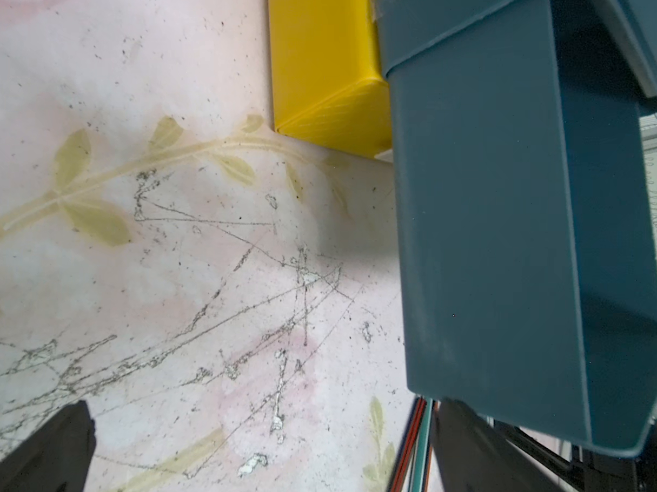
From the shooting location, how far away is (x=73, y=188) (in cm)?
13.3

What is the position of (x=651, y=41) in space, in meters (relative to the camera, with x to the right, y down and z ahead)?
(0.128, -0.079, 0.169)

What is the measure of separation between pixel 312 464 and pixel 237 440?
56 millimetres

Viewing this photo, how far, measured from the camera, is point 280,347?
20.7 centimetres

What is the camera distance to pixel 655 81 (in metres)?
0.21

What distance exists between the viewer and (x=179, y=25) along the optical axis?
0.18 meters

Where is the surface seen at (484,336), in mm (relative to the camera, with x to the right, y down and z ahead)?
(52, 29, 141)

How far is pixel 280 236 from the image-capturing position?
0.706 ft

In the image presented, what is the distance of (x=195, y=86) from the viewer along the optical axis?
0.18 metres

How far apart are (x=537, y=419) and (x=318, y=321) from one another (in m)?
0.12

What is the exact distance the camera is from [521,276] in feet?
0.44

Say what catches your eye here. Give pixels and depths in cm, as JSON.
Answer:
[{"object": "yellow drawer", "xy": [319, 44], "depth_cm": 18.7}]

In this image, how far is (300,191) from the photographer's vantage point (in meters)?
0.23

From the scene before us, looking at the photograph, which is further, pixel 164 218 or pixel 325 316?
pixel 325 316

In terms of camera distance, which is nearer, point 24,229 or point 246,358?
point 24,229

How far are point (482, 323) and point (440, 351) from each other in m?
0.02

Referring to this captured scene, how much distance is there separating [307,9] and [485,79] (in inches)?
4.28
